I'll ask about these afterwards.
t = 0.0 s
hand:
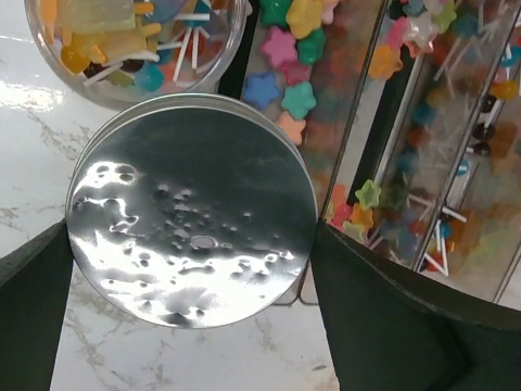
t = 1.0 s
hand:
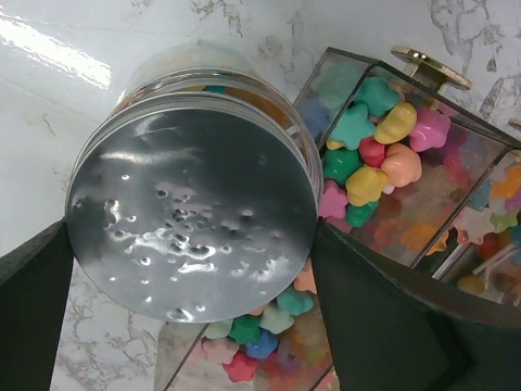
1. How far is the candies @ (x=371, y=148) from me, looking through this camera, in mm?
227 millimeters
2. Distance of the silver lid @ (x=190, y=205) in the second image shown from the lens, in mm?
131 millimeters
